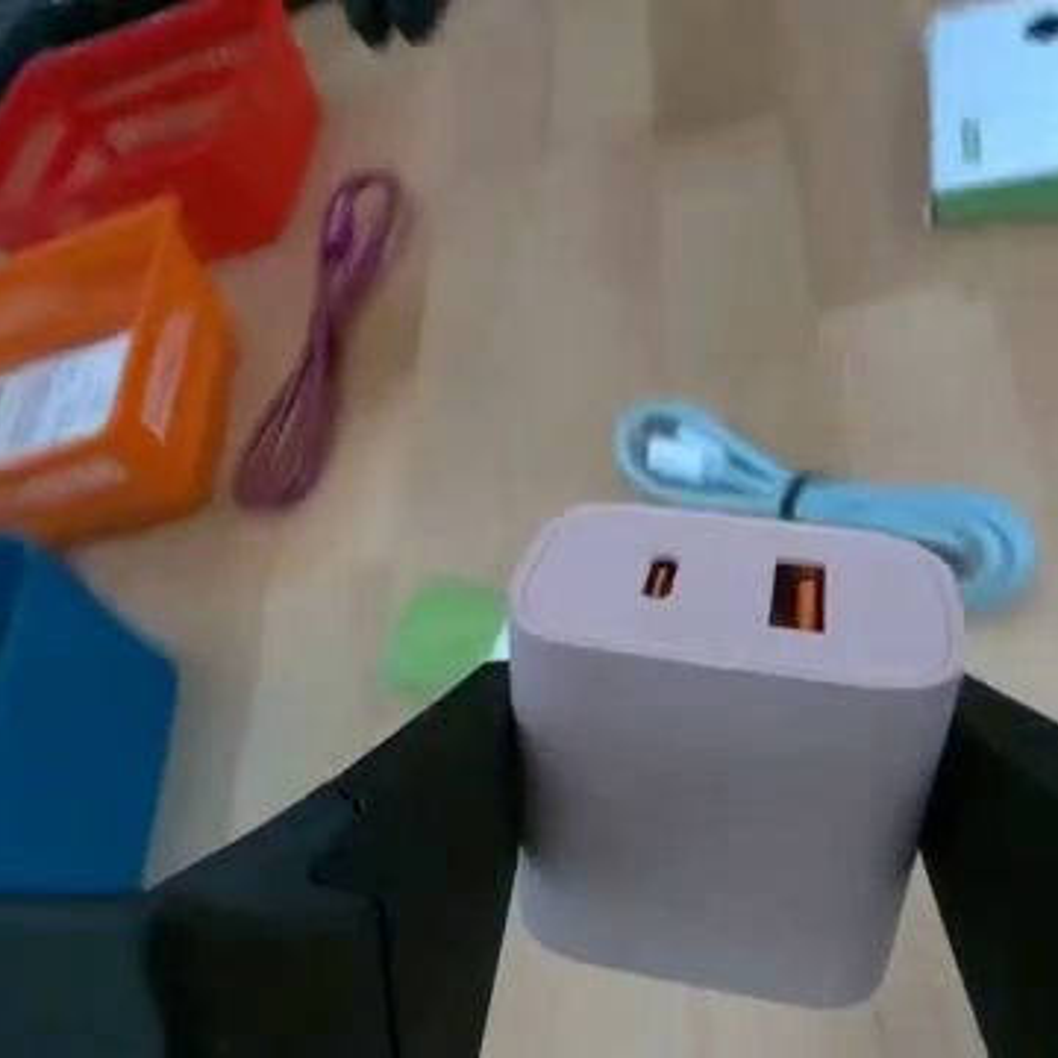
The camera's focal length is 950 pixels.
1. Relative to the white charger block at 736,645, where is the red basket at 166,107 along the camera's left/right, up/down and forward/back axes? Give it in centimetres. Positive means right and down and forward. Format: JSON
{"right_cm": -22.3, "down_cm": -22.1, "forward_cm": 37.8}
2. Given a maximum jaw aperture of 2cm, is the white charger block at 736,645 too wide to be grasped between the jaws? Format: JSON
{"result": true}
